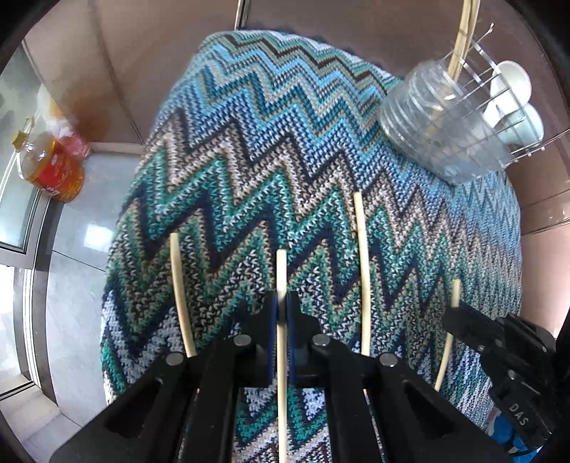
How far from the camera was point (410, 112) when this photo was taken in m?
0.137

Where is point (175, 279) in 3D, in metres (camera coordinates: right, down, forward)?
(-0.061, 0.022, 0.113)

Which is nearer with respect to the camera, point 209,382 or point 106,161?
point 209,382

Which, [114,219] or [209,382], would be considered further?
[114,219]

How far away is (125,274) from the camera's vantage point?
0.105 metres

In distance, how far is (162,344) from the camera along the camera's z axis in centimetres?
10.7

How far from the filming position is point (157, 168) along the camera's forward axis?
0.116 meters

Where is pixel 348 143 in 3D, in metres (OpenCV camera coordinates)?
(0.054, -0.079, 0.162)

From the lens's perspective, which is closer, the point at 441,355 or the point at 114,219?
the point at 441,355

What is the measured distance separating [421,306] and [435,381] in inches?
3.66

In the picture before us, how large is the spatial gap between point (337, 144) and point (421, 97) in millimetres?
85

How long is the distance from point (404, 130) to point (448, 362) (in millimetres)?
235

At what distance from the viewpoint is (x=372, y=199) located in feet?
0.517

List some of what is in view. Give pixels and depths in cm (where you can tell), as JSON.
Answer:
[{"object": "clear holder", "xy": [442, 132]}, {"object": "zigzag-clothed bench", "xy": [249, 160], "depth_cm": 13.7}]

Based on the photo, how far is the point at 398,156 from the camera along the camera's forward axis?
17.6 cm

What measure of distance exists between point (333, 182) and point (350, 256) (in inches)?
2.15

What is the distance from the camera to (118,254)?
0.346ft

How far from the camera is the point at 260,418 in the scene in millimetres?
111
